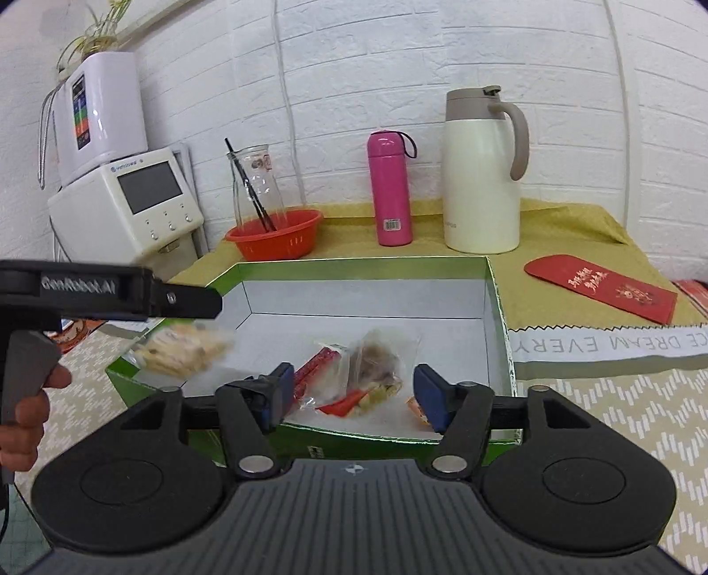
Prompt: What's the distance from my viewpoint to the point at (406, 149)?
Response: Somewhere near 57.0 cm.

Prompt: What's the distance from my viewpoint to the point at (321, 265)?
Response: Somewhere near 34.1 cm.

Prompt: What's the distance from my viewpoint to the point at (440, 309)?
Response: Somewhere near 32.4 cm.

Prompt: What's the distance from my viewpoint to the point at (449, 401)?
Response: Somewhere near 9.2 cm.

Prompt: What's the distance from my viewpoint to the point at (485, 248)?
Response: Somewhere near 48.5 cm.

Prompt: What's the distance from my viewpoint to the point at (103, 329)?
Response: Somewhere near 41.9 cm.

